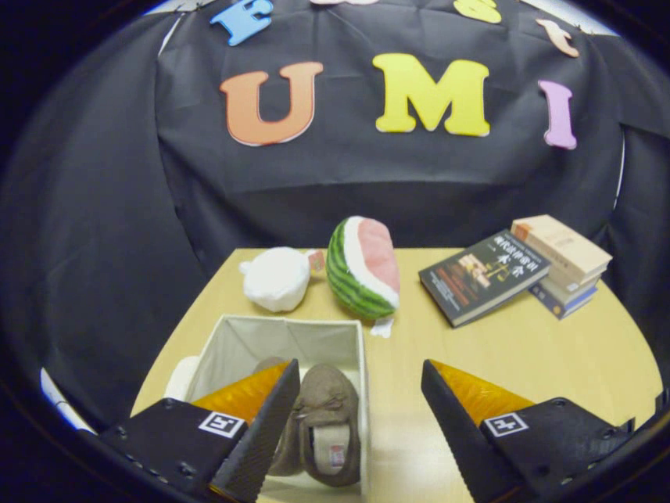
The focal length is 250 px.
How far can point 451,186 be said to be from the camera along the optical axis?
0.670 metres

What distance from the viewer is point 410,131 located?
2.008 ft

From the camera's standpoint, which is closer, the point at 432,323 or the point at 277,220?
the point at 432,323

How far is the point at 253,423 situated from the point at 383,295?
366 millimetres

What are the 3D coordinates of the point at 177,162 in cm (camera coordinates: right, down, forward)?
(-56.3, -35.0, 69.6)

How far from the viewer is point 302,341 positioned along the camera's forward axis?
0.299m

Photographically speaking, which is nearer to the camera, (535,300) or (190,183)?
(535,300)

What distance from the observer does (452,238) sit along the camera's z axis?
754 millimetres

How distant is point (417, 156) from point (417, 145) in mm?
38

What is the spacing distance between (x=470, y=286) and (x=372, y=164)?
46.0 centimetres

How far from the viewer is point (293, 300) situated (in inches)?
19.71

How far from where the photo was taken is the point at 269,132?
650mm

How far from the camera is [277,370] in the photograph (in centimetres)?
13.5

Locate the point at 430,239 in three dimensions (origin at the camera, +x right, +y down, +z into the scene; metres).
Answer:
(0.303, -0.044, 0.765)

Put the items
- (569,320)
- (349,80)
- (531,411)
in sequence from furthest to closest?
(349,80) > (569,320) > (531,411)

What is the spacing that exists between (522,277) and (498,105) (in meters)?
0.600

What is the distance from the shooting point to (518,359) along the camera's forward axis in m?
0.318

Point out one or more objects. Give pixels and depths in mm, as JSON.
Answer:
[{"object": "white plush toy", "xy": [277, 279], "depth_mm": 468}, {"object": "wooden table", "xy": [535, 351], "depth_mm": 320}, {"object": "watermelon-slice plush", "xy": [365, 267], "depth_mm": 442}, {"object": "brown suede shoe", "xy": [324, 414], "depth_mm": 242}, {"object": "dark book", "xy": [486, 276], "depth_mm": 445}, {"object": "open pale fabric storage box", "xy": [331, 330], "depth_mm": 273}]
